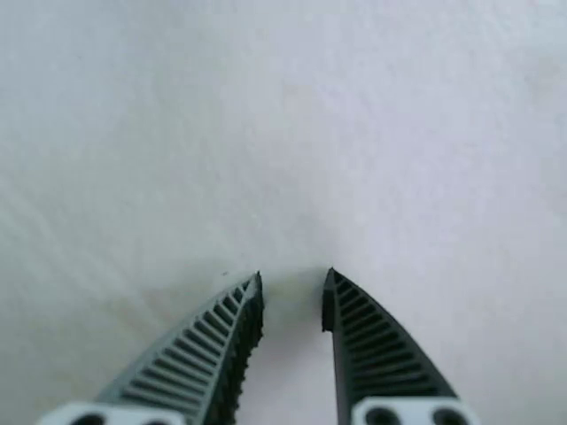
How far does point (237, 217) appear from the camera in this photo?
0.14m

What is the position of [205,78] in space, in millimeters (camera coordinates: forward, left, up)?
(135, 27, 48)

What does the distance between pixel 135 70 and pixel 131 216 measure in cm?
4.8

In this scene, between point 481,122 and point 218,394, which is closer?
point 218,394

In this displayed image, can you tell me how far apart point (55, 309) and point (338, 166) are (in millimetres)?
107

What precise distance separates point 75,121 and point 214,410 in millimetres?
102

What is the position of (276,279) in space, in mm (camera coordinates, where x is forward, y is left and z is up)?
(138, 3, -20)

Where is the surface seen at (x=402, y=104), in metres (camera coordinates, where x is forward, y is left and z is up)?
(0.139, -0.041, 0.041)

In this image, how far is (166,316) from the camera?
0.445 feet

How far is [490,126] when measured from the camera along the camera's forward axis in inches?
5.55

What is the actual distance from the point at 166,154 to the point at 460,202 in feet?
0.34

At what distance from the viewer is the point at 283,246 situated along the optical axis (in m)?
0.14

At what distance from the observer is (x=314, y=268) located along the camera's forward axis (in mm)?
139

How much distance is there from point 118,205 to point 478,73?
0.13m

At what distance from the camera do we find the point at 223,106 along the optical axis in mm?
135

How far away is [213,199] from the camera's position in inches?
5.34

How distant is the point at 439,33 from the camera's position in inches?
5.48

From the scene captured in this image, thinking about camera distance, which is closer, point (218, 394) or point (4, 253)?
point (218, 394)

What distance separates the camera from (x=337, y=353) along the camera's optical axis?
0.09 meters

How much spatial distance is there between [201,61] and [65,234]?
7.3cm

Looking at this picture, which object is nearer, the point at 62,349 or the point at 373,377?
the point at 373,377
